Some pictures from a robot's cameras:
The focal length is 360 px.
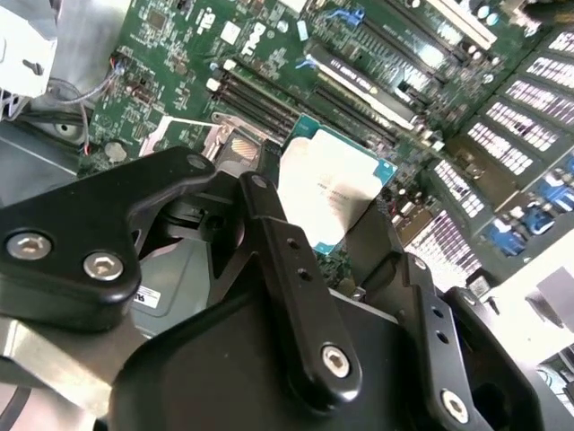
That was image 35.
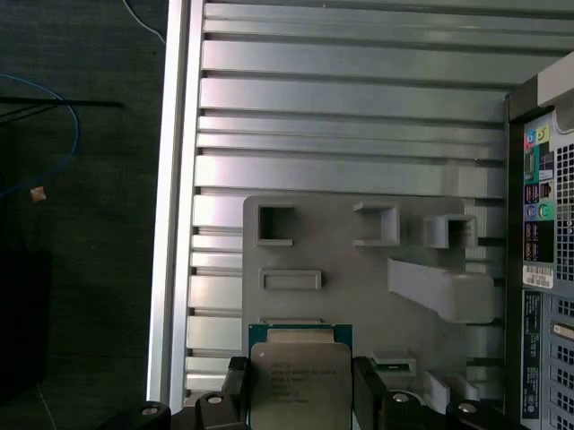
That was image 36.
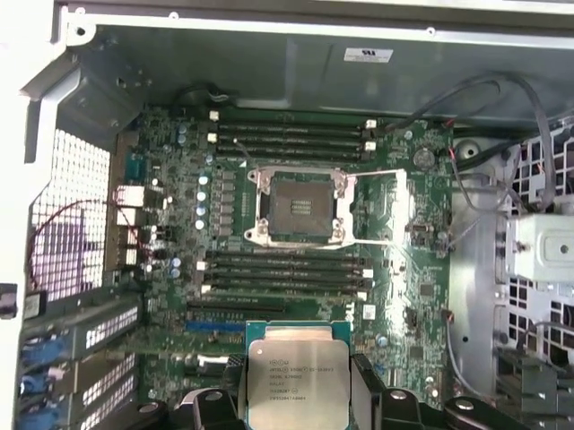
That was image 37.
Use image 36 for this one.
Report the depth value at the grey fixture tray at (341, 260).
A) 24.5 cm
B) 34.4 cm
B) 34.4 cm
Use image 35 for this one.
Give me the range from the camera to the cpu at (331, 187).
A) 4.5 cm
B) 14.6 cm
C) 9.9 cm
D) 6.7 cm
B) 14.6 cm
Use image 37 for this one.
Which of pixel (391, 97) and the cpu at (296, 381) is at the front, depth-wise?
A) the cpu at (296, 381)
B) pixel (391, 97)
A) the cpu at (296, 381)
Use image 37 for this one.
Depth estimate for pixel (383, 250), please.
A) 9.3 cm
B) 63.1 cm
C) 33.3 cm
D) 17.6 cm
C) 33.3 cm
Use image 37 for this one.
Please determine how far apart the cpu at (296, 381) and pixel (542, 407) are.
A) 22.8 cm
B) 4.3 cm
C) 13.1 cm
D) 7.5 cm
A) 22.8 cm
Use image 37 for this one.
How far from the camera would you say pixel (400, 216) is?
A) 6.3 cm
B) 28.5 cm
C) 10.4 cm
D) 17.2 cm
B) 28.5 cm
